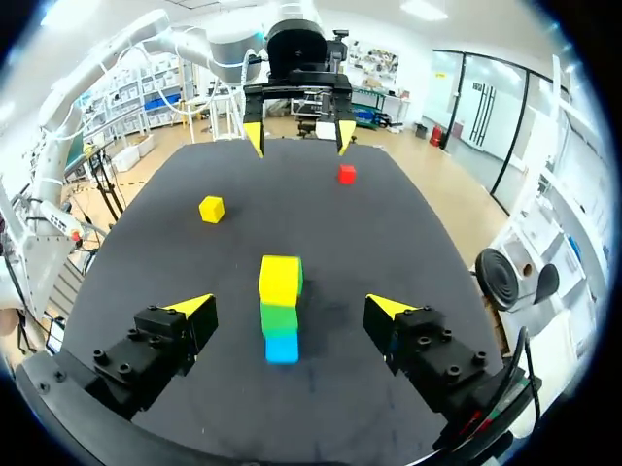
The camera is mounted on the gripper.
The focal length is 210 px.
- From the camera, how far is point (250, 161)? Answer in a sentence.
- The depth is 48.5 cm.
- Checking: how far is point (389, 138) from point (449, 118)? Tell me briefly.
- Approximately 168.7 cm.
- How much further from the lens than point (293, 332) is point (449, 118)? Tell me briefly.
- 279.9 cm farther.
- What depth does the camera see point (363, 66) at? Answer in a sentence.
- That's 311.1 cm.
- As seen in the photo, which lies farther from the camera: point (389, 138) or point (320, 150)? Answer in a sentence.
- Point (389, 138) is more distant.
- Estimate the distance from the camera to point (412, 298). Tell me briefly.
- Roughly 23.5 cm.
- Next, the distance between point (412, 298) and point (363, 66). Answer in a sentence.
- They're about 459.2 cm apart.
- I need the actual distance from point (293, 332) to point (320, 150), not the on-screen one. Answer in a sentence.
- I'd say 49.8 cm.
